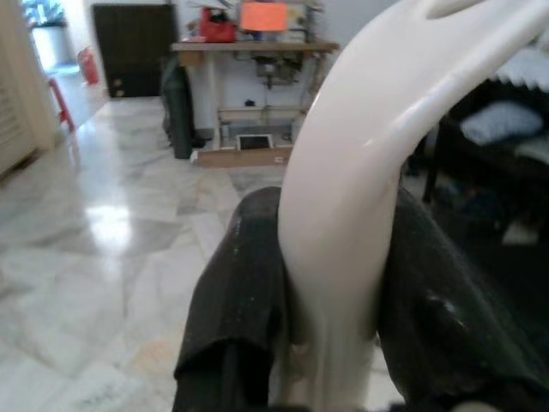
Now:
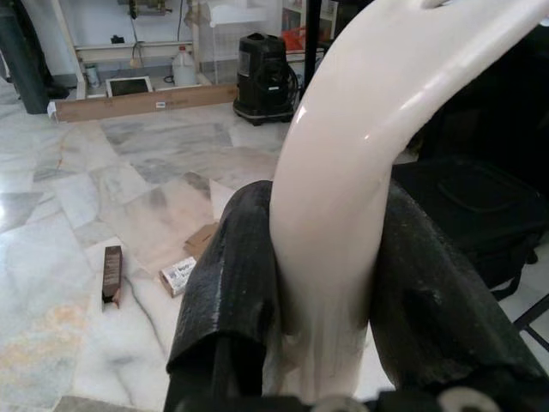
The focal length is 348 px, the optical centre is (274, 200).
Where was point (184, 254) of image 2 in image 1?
hidden
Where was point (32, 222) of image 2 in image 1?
[174, 247]
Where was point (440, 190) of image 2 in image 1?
out of view
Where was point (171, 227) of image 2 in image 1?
hidden
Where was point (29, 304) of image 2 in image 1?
[170, 313]
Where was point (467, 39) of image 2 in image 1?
moved
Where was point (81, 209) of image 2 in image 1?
[211, 242]
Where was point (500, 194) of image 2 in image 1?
out of view
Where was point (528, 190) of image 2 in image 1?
out of view
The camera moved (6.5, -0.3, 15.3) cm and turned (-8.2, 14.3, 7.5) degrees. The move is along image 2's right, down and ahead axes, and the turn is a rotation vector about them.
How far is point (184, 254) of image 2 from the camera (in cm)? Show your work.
Match in image 1: hidden, so can't triangulate
Depth ≈ 105.3 cm
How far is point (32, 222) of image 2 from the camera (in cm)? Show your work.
Match in image 1: (174, 247)
Lens distortion: small
Corrected for the turn = (174, 247) rotated by (8.2, -14.3, -7.5) degrees = (77, 219)
Disparity in x = 77 − 32 = 45 px
Pixels from centre = 77 − 274 = -197 px
Depth = (focal length × move right − pixels from centre × move ahead) / disparity = (348 × 6.5 − (-197) × 15.3) / 45 = (2262 − (-3014.1)) / 45 = 5276.1 / 45 = 117.2 cm
